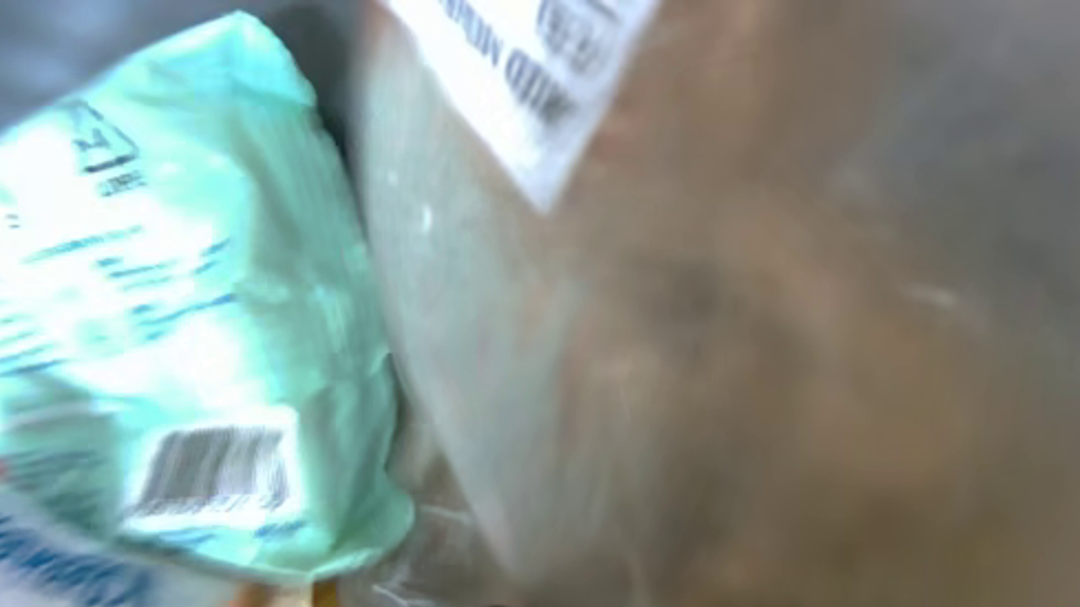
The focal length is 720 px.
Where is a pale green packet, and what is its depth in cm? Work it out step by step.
Position in the image: (155, 382)
Endpoints: (89, 87), (179, 549)
Apparent size = √((179 - 89)² + (549 - 87)²) = 471 px
Physical size ≈ 6.4 cm
Depth = focal length · physical size / apparent size = 720 · 6.4 / 471 = 9.8 cm
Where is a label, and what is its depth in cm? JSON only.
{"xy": [526, 56], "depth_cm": 9.3}
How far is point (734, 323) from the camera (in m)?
0.095
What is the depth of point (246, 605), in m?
0.115
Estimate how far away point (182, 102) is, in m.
0.092
